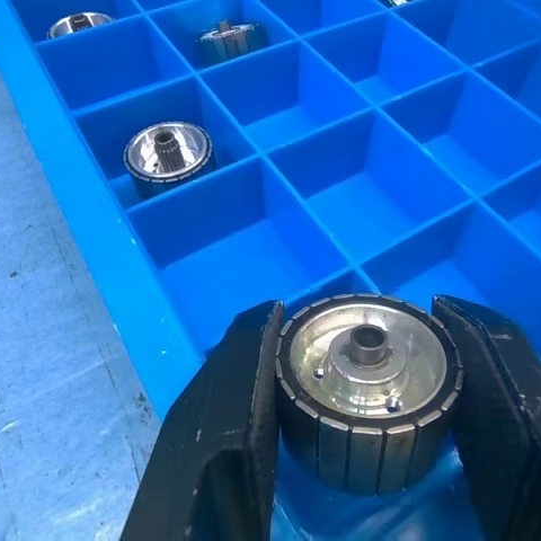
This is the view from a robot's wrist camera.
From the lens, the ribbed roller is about 3.0 inches away.
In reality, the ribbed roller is 1.2 inches wide.
